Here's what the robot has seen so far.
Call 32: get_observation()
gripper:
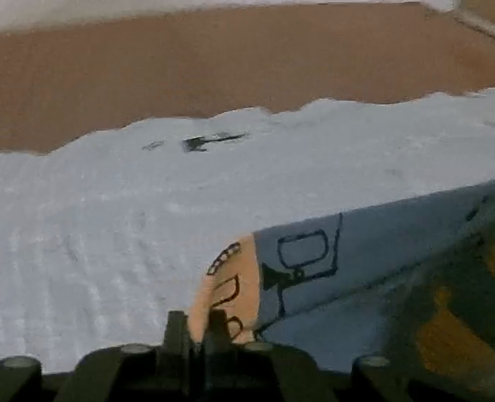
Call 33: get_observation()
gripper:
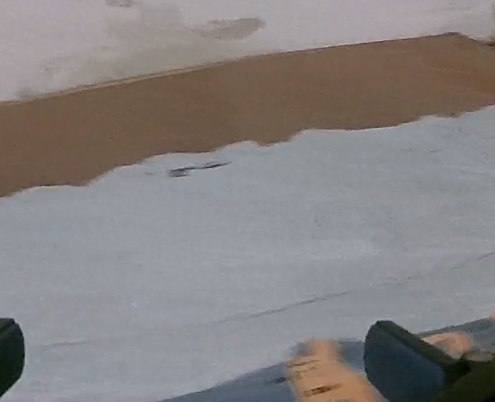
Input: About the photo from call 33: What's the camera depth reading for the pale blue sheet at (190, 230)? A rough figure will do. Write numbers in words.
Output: fifty-five centimetres
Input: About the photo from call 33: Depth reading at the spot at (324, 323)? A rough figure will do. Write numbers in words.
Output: forty-one centimetres
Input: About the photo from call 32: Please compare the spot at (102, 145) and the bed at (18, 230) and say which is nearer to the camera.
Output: the bed at (18, 230)
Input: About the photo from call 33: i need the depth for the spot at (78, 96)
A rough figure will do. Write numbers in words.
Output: one hundred twenty-six centimetres
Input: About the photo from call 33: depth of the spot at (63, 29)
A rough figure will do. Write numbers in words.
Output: one hundred thirty-one centimetres
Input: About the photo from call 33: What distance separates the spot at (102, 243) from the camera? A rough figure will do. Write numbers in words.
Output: fifty-five centimetres
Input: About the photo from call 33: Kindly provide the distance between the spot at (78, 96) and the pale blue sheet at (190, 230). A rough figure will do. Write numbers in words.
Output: eighty-five centimetres
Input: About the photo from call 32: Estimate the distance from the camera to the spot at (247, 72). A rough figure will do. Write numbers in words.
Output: eighty-six centimetres
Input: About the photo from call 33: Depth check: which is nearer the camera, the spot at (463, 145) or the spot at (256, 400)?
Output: the spot at (256, 400)
